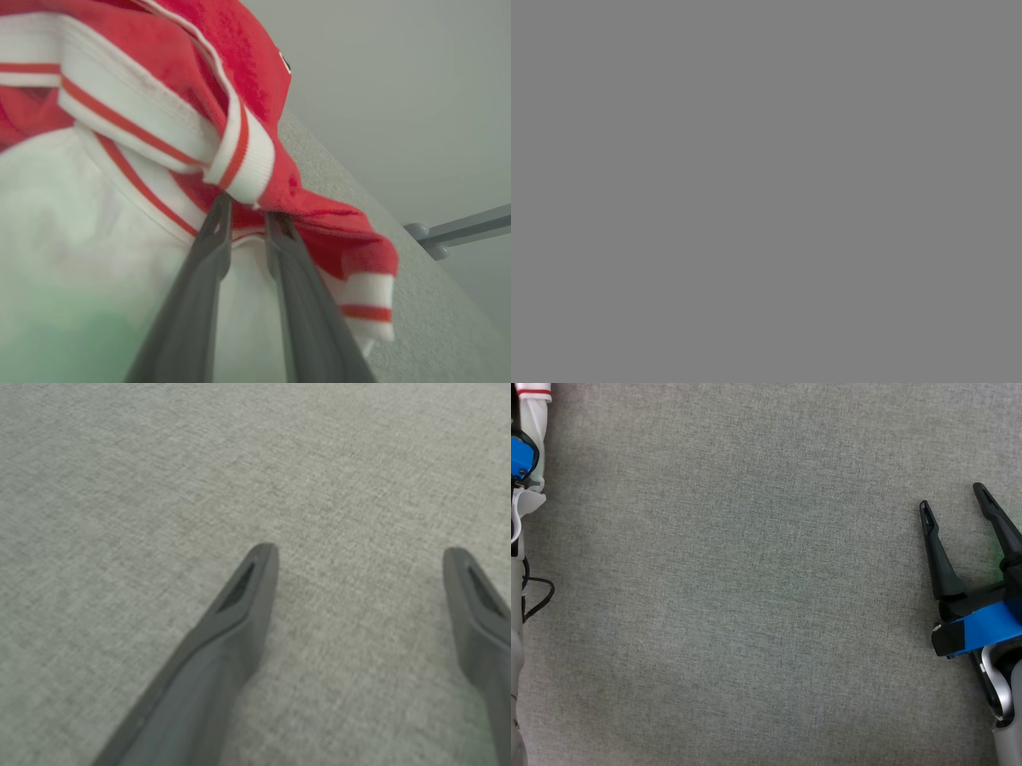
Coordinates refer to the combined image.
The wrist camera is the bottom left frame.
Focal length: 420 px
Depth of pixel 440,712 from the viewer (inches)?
Around 3.2 in.
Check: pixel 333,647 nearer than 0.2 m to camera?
Yes.
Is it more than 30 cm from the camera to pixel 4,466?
No.
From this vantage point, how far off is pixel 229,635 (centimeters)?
Roughly 8.2 cm.
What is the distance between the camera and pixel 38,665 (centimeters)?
Estimated at 10.6 cm.
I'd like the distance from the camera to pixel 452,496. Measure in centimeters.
It's roughly 12.4 cm from the lens.
